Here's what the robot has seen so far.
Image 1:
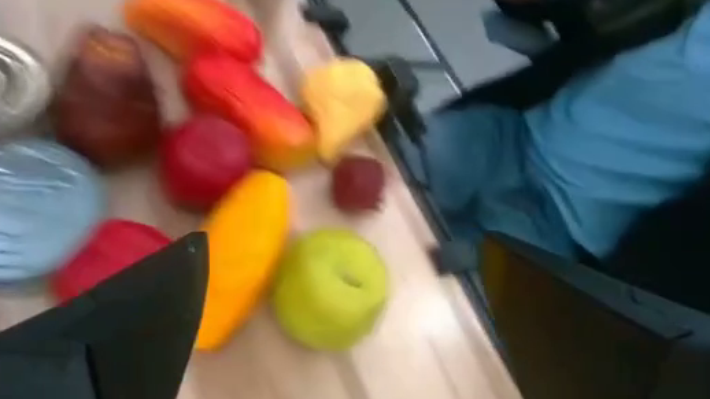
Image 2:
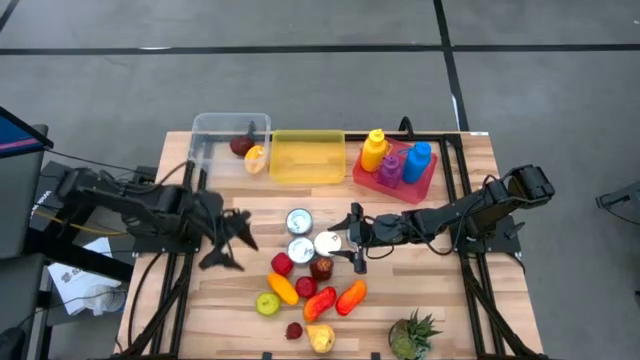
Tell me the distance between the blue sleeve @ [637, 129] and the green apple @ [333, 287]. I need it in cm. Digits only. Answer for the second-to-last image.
56.6
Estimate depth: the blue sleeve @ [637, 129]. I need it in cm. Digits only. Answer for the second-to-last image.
59.8
